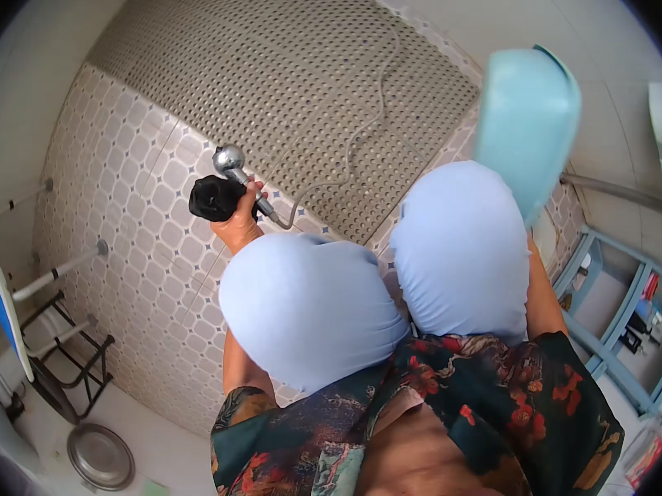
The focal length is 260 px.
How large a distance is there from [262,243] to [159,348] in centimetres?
83.8

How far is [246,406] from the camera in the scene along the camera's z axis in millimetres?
265

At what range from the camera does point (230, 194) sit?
314 mm

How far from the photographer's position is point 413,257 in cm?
21.6

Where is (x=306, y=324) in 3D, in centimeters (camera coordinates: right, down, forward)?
(-1.7, 5.3, 17.0)

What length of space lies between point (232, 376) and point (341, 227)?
1.409 ft

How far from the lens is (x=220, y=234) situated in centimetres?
35.5

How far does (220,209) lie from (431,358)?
12.42 inches

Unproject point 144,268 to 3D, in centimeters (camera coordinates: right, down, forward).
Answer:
(-56.9, 6.0, 62.2)

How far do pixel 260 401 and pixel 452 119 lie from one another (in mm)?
721

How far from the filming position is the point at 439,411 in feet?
0.51

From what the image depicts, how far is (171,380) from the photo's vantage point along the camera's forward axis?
0.75m

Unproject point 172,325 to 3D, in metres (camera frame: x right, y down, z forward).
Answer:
(-0.514, 0.250, 0.682)

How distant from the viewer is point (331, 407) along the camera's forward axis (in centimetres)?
19.6

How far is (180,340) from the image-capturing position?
70.0 centimetres

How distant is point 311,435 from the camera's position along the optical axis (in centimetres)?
17.5
